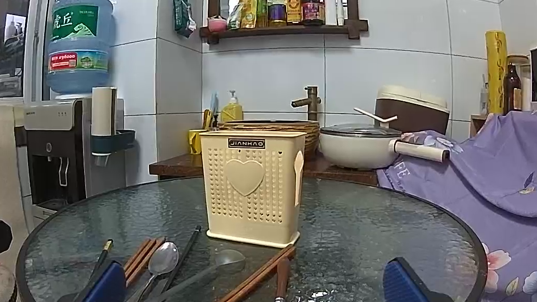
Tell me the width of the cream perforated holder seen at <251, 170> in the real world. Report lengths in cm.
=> Around 13.7 cm, I'd say.
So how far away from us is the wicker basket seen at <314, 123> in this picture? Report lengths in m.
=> Its depth is about 1.139 m.
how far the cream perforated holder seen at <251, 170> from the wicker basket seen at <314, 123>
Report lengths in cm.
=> The distance is about 76.4 cm.
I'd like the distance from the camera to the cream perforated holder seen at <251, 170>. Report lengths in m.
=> Looks like 0.427 m.
